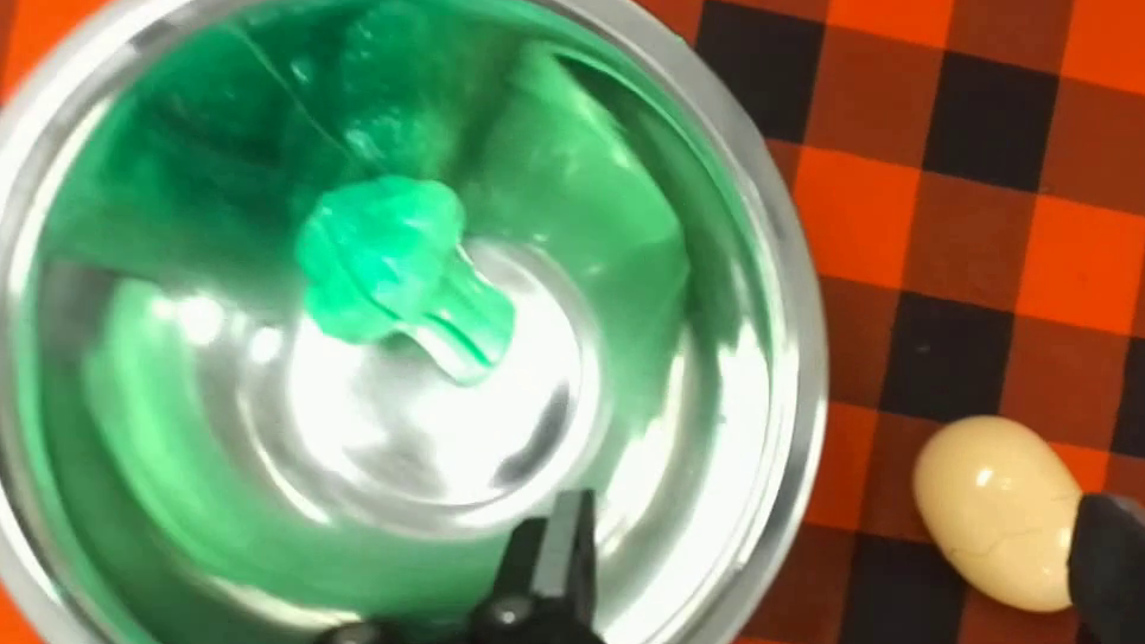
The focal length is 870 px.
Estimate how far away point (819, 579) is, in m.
0.289
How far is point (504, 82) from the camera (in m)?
0.232
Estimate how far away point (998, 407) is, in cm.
29.3
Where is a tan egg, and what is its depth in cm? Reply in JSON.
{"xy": [993, 484], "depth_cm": 25.6}
